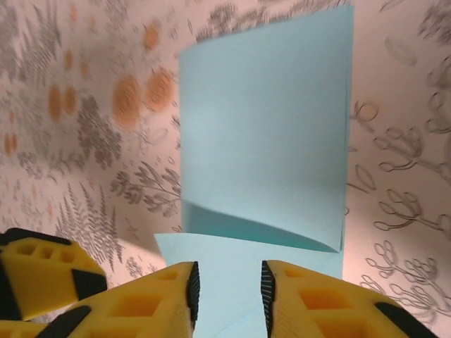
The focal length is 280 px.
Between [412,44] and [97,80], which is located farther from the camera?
[97,80]

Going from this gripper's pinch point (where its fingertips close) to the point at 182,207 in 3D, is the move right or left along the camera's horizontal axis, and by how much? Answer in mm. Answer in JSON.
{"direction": "left", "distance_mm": 31}

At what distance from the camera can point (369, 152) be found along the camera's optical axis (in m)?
0.107

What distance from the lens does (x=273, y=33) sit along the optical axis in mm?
130

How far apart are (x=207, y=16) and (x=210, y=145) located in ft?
0.242

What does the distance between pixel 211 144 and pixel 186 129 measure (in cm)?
2.3

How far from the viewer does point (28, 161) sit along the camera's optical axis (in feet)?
1.247

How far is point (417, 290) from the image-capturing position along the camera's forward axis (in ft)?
0.329

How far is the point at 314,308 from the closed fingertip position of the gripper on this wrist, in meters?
0.030

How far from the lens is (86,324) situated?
0.057 m

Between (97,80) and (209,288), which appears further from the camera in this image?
(97,80)

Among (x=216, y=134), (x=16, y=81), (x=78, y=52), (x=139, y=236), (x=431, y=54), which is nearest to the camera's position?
(x=431, y=54)

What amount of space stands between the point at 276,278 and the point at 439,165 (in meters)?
0.070

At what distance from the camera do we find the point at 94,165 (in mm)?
254

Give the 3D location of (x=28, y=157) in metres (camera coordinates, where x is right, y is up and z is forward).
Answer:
(-0.277, 0.016, 0.379)

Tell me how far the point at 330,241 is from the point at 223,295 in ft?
0.250

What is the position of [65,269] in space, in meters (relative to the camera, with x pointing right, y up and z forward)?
(-0.101, -0.062, 0.169)

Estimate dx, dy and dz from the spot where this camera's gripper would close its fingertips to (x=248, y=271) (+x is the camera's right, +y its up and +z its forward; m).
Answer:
(0.010, -0.020, 0.056)

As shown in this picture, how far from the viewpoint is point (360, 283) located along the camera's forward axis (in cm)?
11.3

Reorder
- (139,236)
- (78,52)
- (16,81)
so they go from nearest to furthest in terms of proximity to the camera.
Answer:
(139,236)
(78,52)
(16,81)

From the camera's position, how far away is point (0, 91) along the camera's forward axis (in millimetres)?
447

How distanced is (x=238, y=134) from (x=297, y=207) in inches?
1.92

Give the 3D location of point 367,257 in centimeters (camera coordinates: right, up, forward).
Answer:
(5.7, -3.6, 11.0)

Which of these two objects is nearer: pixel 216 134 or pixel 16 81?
pixel 216 134

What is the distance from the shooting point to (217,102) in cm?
15.5

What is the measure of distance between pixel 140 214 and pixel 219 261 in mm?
81

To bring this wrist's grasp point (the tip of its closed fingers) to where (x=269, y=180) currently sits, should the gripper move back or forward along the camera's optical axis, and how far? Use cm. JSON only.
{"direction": "forward", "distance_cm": 4.4}
